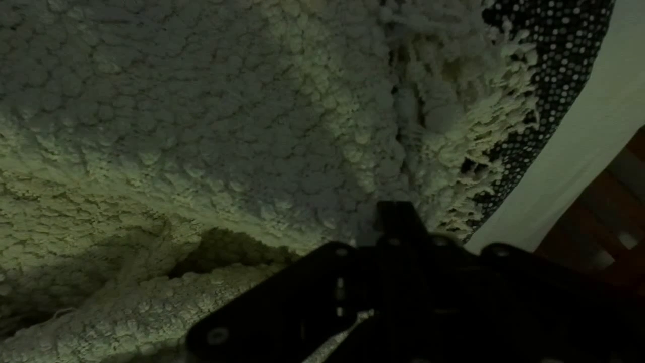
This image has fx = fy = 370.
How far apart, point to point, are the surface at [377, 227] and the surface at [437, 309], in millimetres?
roughly 66 millimetres
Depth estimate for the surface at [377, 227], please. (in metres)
That's 0.154 metres.
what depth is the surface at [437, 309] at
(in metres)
The camera is 0.089 metres from the surface at [437, 309].
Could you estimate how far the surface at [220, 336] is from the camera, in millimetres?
Estimated at 84 millimetres.
